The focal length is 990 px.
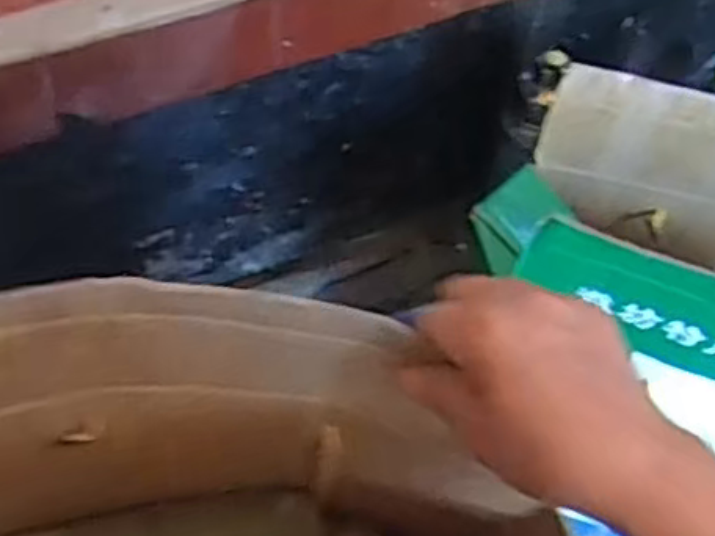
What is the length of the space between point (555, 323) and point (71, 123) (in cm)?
40.2

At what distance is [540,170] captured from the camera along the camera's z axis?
0.710 m

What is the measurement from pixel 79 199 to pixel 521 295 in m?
0.446

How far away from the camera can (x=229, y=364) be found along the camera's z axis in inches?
18.15

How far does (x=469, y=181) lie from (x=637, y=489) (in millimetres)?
572

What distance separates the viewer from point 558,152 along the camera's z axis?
2.290 ft

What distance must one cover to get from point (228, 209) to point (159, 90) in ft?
0.521

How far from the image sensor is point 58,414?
47.6 centimetres

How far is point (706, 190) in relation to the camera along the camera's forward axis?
68.9cm

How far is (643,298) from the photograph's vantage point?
59.7cm

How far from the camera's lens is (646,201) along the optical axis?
718 millimetres

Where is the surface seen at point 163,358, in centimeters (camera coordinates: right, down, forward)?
(-8.8, 4.0, 45.6)

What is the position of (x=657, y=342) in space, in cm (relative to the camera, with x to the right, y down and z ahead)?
(18.6, 4.5, 61.5)

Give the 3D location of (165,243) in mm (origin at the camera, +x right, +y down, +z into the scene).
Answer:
(-160, -21, 828)

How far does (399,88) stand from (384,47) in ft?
0.181

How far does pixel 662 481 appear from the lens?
347 mm

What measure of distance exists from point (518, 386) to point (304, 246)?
1.849 feet

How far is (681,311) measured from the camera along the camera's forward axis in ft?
1.942
